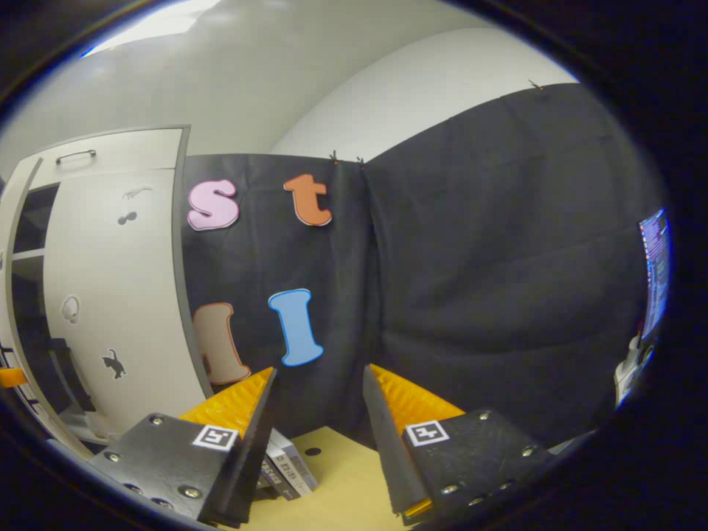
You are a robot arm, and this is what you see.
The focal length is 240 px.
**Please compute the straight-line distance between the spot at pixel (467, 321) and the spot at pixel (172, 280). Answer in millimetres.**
868

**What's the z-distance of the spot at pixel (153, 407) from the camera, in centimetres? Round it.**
20

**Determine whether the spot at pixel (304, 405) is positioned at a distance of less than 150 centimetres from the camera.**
yes

